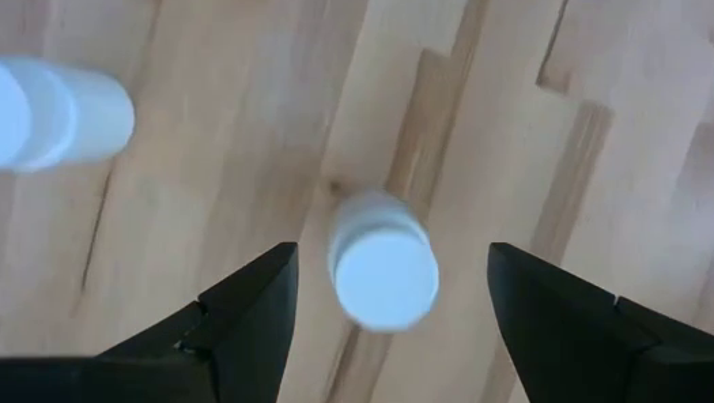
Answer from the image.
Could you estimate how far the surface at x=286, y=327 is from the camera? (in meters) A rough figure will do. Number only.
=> 0.09
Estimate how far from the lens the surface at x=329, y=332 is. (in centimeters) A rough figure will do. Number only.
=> 23
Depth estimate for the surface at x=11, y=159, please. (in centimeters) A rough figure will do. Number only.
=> 14
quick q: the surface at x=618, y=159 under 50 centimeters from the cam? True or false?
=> True
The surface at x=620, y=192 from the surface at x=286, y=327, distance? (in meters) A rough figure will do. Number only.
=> 0.20
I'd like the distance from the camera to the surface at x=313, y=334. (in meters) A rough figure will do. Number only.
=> 0.23
